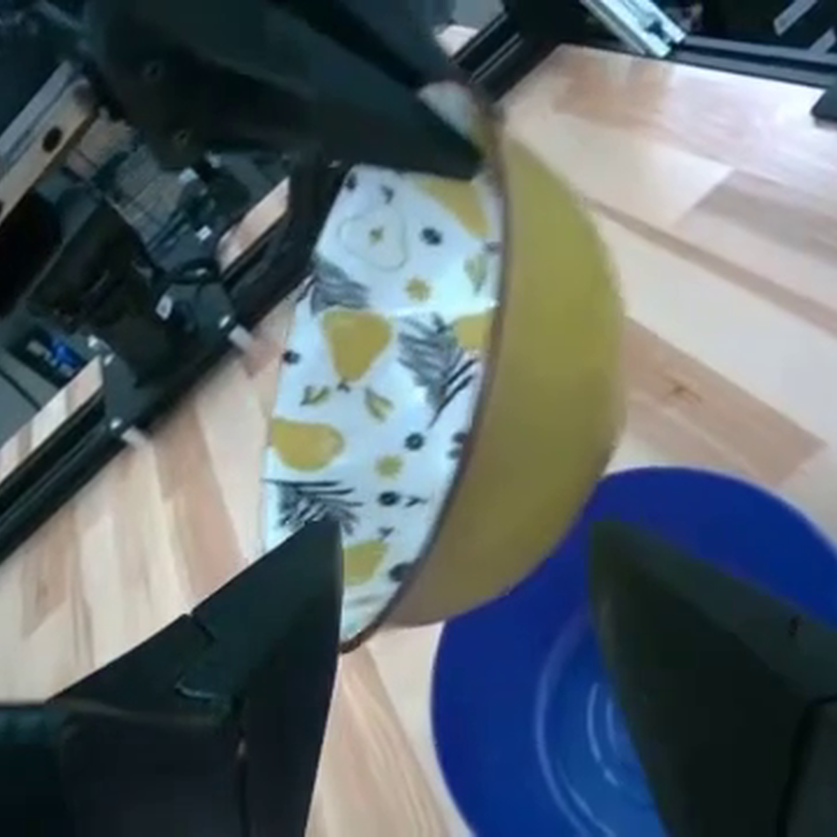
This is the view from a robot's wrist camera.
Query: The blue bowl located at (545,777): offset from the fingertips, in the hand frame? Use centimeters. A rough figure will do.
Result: 4 to the right, 13 down, 9 forward
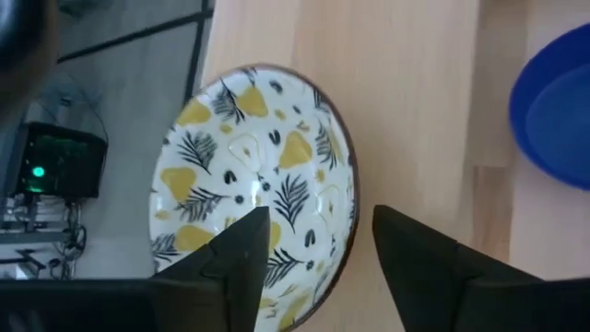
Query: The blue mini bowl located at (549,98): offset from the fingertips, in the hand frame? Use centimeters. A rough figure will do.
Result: 20 to the right, 3 up, 15 forward
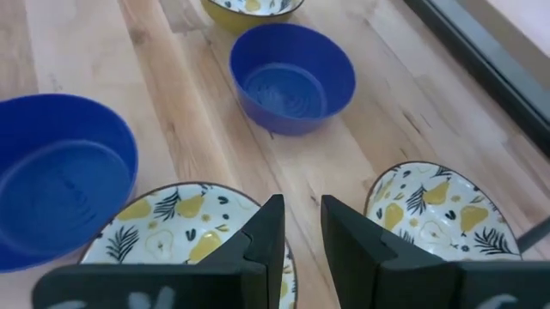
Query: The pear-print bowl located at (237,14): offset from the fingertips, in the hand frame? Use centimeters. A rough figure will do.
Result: 5 to the left, 9 up, 20 forward
